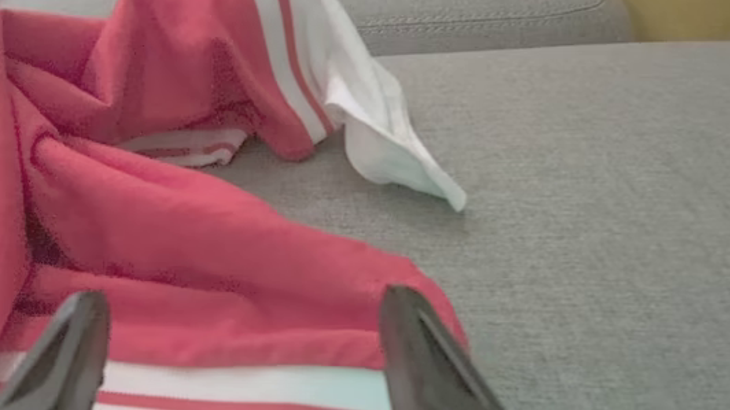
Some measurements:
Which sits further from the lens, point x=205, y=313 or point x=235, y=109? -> Point x=235, y=109 sits farther back.
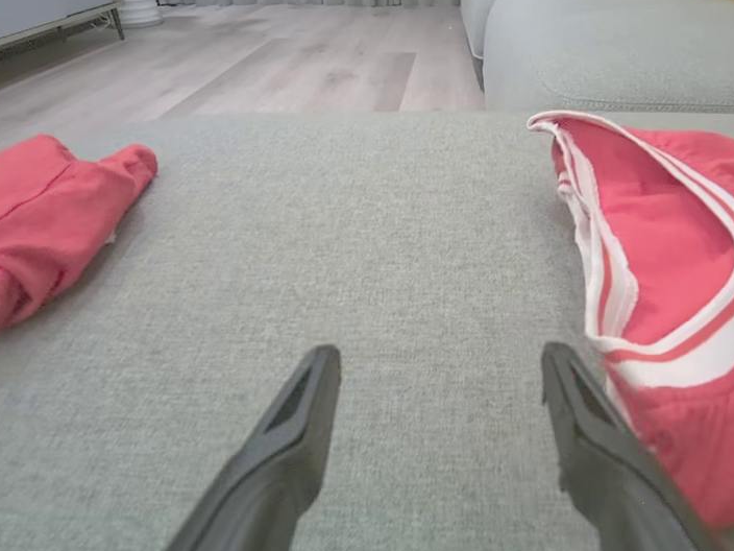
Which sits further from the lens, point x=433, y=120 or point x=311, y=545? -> Point x=433, y=120 sits farther back.
